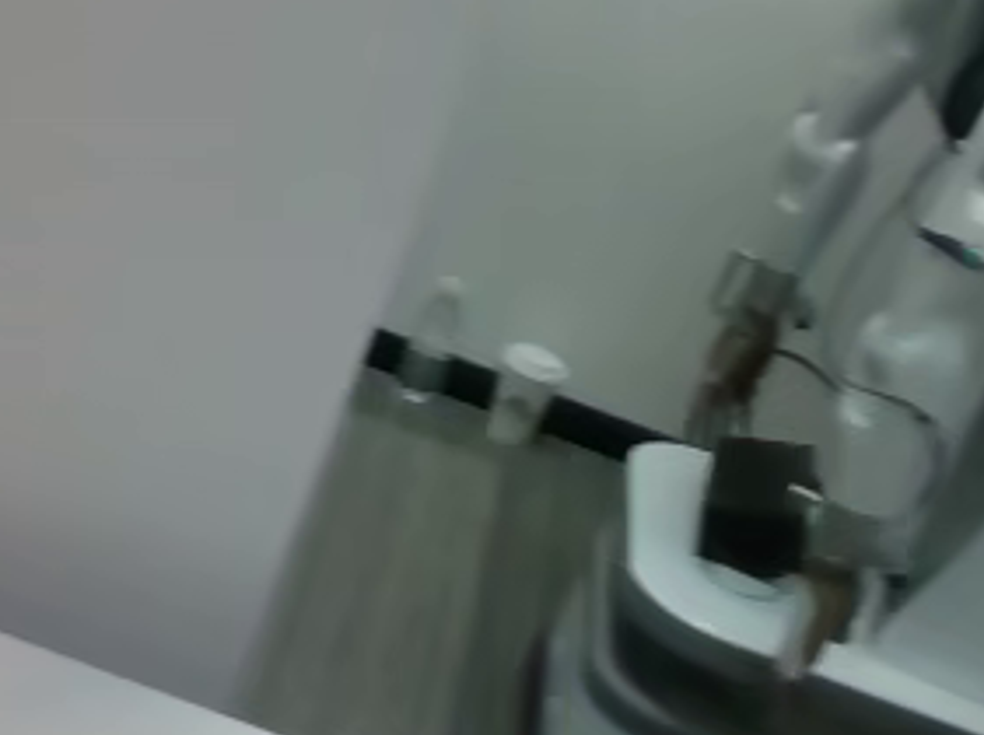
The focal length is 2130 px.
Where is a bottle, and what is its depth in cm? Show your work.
Position in the image: (432, 344)
Endpoints: (413, 402), (450, 278)
Size in the image = sqrt((450 - 413)^2 + (402 - 278)^2) = 129 px
Actual size ≈ 17.9 cm
Depth = focal length * actual size / size in the image = 2130 * 17.9 / 129 = 295.6 cm
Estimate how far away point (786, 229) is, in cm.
228.4
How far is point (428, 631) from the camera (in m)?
2.352
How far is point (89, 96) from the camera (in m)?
0.678
